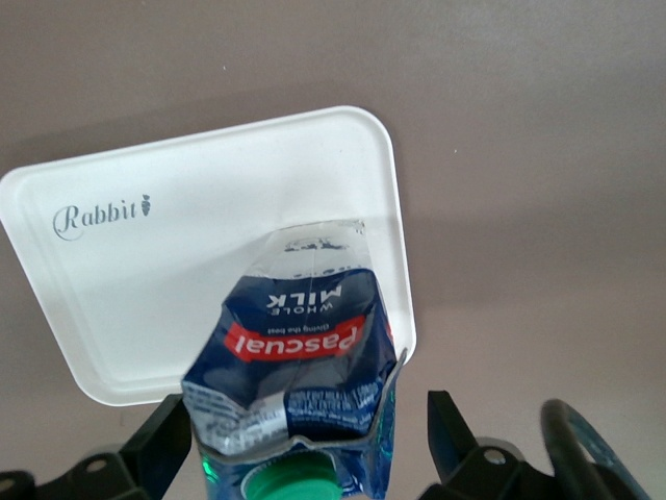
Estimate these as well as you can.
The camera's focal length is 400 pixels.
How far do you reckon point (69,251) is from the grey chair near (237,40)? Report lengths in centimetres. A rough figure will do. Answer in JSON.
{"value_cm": null}
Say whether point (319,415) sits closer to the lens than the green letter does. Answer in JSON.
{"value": null}
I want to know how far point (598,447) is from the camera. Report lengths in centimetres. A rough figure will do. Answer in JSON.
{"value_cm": 35}
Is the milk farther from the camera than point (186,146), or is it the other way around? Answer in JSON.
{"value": "point (186,146)"}
